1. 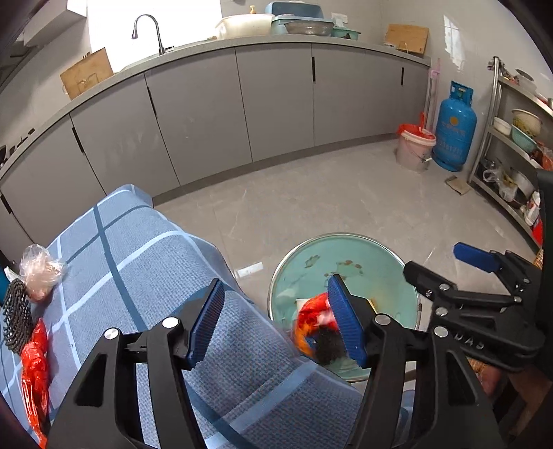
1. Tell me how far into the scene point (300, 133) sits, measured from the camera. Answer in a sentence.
Measured from the camera, point (300, 133) is 1.173 m away.
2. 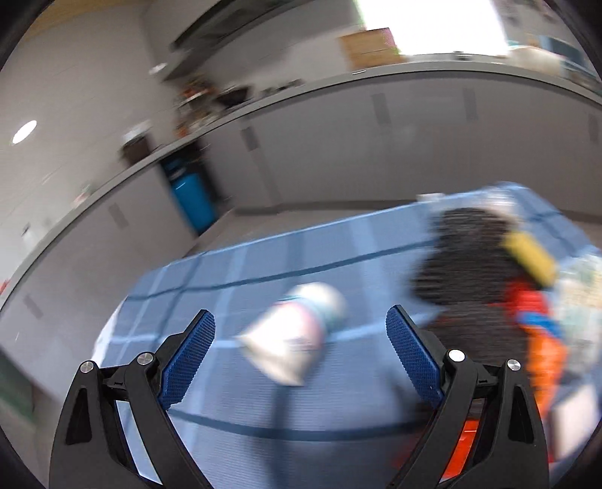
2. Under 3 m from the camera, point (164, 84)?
Yes
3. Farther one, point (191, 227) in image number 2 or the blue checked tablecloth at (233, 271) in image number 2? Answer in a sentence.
Given point (191, 227) in image number 2 and the blue checked tablecloth at (233, 271) in image number 2, the farther one from the lens is point (191, 227) in image number 2.
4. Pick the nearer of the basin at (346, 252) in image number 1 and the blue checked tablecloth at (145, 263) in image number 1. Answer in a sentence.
Looking at the basin at (346, 252) in image number 1 and the blue checked tablecloth at (145, 263) in image number 1, the camera sits closer to the blue checked tablecloth.
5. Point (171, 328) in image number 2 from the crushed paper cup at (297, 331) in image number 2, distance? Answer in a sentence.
Point (171, 328) in image number 2 and the crushed paper cup at (297, 331) in image number 2 are 0.237 m apart.
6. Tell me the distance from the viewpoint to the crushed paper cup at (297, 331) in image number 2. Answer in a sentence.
The crushed paper cup at (297, 331) in image number 2 sits 0.199 m from the camera.
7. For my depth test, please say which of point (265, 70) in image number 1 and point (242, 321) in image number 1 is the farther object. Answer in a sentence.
Looking at point (265, 70) in image number 1 and point (242, 321) in image number 1, the one further back is point (265, 70) in image number 1.
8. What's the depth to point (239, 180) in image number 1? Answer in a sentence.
The depth at point (239, 180) in image number 1 is 1.208 m.
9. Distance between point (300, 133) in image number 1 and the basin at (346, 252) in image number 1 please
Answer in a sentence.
Measured point to point, point (300, 133) in image number 1 and the basin at (346, 252) in image number 1 are 1.015 m apart.
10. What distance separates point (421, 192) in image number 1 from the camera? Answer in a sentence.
The range from the camera to point (421, 192) in image number 1 is 1.025 m.
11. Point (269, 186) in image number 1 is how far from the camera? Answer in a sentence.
The distance between the lens and point (269, 186) in image number 1 is 1.140 m.
